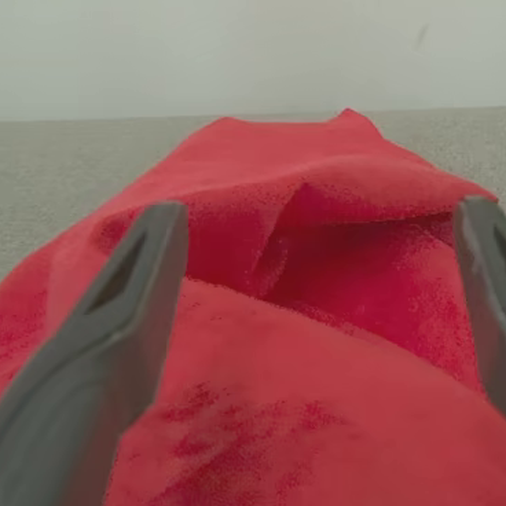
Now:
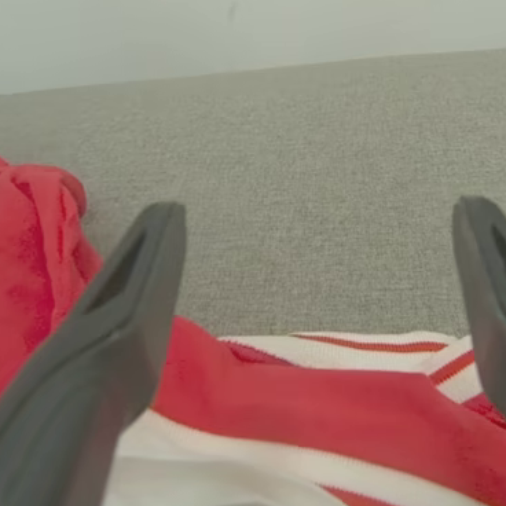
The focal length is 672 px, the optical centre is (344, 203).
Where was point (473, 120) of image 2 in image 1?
out of view
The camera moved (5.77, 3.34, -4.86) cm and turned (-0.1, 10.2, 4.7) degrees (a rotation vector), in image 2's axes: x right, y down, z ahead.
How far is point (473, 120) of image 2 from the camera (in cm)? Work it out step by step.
Same point in image 1: out of view, so can't triangulate
Depth ~ 34.7 cm
